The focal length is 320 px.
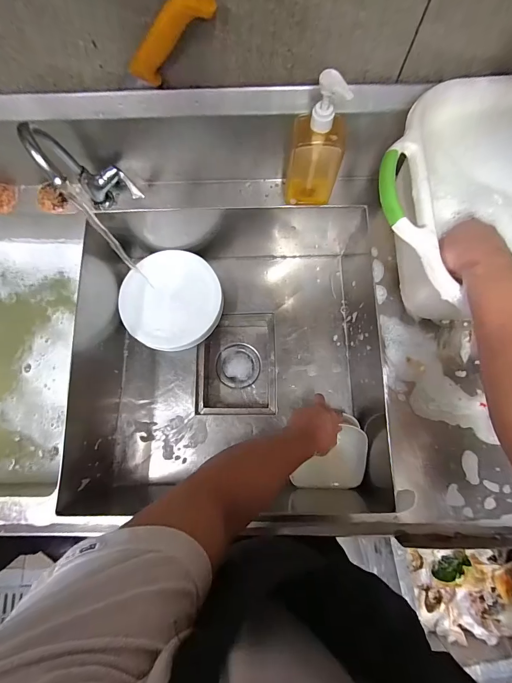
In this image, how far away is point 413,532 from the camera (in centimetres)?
48.8

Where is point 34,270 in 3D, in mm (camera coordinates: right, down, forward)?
(-491, -157, 703)

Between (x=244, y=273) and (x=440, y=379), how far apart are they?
51.6 cm

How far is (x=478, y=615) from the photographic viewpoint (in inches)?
27.98

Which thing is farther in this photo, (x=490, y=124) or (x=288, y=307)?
(x=288, y=307)

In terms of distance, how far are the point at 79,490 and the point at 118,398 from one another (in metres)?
0.20

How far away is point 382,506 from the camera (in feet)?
1.96

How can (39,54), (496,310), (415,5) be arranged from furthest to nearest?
(39,54) > (415,5) > (496,310)

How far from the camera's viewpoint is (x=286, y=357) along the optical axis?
0.75 meters

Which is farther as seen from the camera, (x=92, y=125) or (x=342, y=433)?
(x=342, y=433)

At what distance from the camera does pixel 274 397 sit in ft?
2.44

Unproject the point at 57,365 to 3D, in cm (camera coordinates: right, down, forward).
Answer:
(-41.1, 5.0, 65.7)

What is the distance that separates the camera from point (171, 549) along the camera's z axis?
0.23 m

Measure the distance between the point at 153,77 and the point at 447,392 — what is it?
65.8cm

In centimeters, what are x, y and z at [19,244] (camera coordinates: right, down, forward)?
(-52.4, -21.5, 70.4)

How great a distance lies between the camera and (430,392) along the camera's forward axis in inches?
20.96

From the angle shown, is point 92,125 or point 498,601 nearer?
point 92,125

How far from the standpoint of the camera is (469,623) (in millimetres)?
708

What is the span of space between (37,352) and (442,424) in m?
0.78

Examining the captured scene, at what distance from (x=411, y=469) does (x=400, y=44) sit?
2.000 feet

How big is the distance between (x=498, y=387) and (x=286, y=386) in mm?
474

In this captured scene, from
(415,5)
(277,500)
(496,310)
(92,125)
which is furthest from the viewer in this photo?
(277,500)

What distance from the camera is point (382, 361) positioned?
54.7cm
